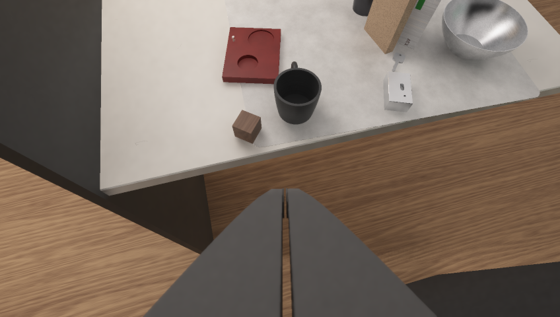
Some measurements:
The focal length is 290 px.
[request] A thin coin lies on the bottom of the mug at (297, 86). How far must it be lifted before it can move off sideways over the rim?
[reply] 2 inches
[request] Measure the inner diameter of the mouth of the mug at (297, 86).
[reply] 3 inches
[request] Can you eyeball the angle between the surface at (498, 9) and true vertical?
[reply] 22°
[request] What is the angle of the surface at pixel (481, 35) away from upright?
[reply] 44°
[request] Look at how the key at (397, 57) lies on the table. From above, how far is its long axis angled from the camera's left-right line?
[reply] 62°
